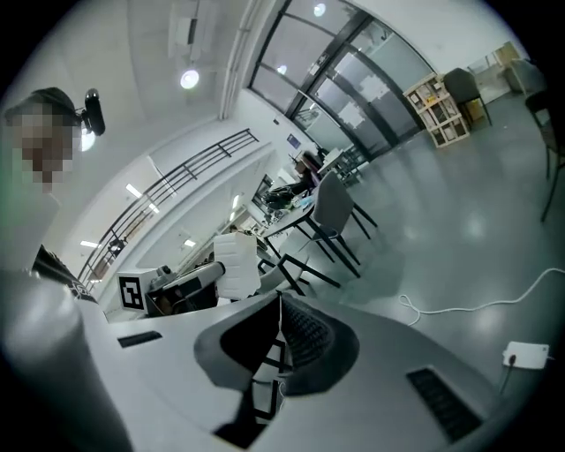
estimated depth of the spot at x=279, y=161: 4.56 meters
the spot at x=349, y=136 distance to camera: 2.86 meters
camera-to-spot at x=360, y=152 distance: 2.98 meters
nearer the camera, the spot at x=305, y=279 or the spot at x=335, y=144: the spot at x=305, y=279
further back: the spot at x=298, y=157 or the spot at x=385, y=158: the spot at x=298, y=157
